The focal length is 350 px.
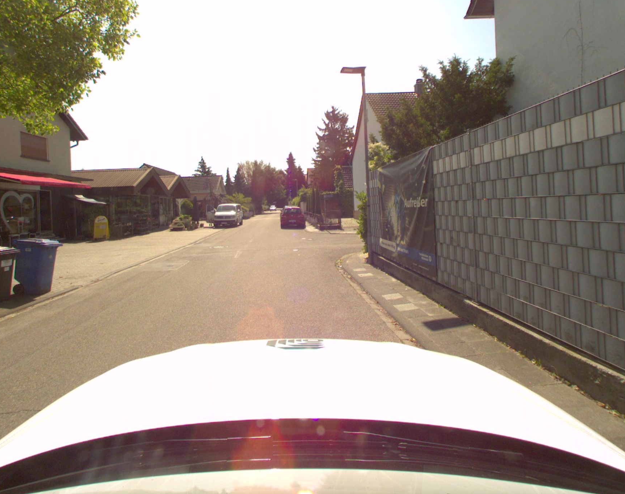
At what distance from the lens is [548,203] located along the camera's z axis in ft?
10.3

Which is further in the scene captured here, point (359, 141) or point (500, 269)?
point (359, 141)

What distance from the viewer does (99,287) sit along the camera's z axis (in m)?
7.24

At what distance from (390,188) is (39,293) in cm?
731

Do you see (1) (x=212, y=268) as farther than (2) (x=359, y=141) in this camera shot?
No

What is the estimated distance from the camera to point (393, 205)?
7.35 meters

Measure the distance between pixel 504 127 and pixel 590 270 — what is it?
156 cm

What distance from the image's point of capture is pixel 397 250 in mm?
7236

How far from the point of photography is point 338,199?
3694 cm

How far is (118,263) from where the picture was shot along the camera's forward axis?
1086 cm

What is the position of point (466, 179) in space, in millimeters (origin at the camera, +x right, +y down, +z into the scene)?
(1900, -843, 4418)

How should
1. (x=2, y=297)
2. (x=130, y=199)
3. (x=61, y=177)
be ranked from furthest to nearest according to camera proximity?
(x=130, y=199), (x=61, y=177), (x=2, y=297)

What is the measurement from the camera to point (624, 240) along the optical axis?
8.28ft

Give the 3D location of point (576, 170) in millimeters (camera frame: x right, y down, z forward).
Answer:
(2041, -599, 2810)

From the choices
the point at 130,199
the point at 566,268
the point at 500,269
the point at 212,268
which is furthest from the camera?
the point at 130,199

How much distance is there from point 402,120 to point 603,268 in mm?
8064

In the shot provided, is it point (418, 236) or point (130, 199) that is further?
point (130, 199)

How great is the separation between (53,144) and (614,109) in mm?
23555

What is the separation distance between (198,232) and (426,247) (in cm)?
2060

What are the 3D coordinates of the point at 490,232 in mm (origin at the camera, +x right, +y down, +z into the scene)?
(1971, -175, 4052)

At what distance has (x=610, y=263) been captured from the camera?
2.66 metres

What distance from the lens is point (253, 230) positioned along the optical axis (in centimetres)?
2346

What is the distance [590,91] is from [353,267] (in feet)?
20.7
